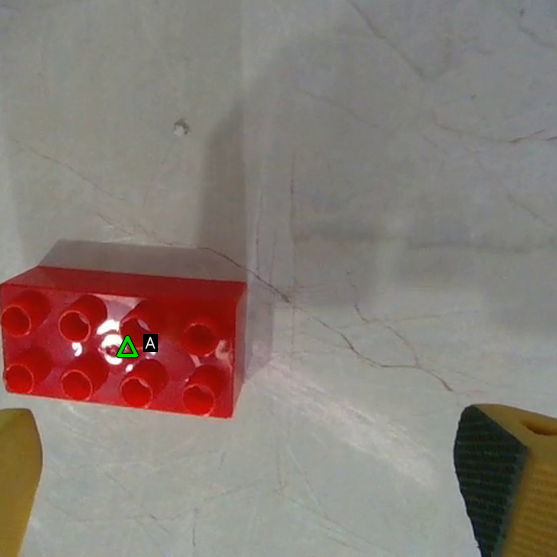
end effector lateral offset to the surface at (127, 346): Left by 29 mm
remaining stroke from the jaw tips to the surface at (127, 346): 37 mm
